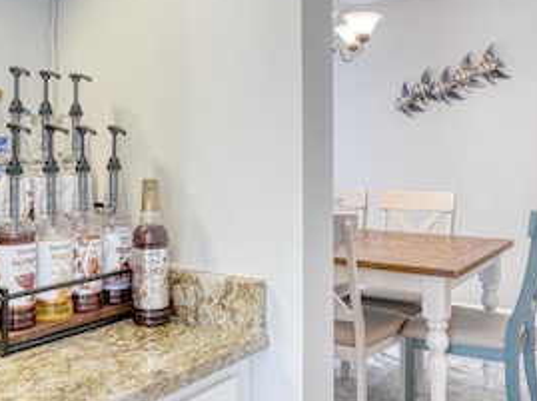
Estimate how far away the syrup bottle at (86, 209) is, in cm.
125.1
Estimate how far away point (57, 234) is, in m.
1.190
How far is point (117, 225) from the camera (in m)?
1.299
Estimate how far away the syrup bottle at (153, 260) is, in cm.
124.2
